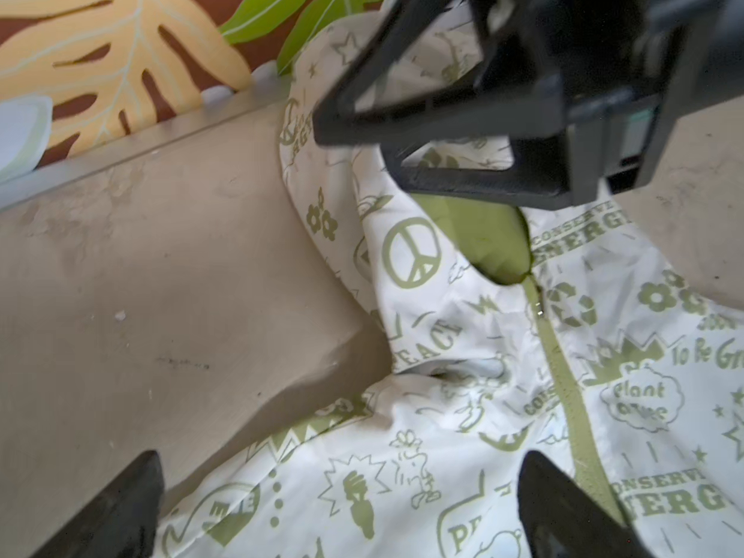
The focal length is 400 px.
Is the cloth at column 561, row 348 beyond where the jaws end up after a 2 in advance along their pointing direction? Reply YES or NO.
YES
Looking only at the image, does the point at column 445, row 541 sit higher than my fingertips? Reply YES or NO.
NO
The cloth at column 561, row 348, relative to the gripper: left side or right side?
right
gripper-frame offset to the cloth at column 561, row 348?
5.1 in to the right, then 2.6 in down, then 4.8 in forward
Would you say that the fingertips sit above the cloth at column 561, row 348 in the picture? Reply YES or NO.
NO
